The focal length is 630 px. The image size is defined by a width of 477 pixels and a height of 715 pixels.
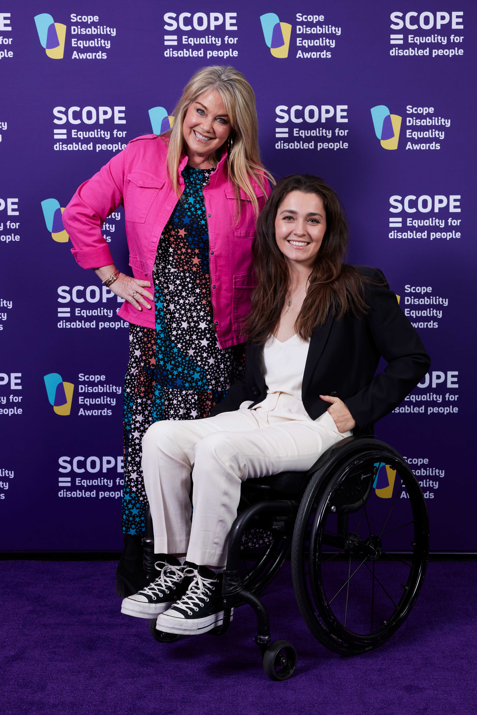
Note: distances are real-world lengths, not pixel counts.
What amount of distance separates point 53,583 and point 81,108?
1.93 meters

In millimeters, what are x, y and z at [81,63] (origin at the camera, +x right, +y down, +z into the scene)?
(-643, -1205, 2590)

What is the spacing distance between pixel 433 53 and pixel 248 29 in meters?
0.76

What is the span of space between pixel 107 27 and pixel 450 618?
261cm

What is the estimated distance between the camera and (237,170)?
2.22 m

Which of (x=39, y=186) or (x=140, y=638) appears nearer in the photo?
(x=140, y=638)

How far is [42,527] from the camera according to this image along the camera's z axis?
281cm

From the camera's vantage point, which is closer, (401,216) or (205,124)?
(205,124)

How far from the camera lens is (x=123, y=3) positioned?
2.56m

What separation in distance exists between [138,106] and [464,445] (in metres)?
2.00

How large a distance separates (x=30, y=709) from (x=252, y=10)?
2.58 metres

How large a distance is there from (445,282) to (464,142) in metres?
0.58

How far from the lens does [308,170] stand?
2.65 meters

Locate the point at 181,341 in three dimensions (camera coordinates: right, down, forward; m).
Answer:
(-0.20, -0.06, 2.22)

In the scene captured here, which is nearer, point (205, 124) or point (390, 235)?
point (205, 124)

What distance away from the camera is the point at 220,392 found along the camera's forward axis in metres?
2.31

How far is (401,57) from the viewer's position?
8.50 feet

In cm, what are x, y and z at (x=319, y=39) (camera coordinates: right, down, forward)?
(33, -129, 258)

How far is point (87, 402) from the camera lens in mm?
2766

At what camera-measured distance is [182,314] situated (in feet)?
7.29

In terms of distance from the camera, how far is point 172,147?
7.15 feet
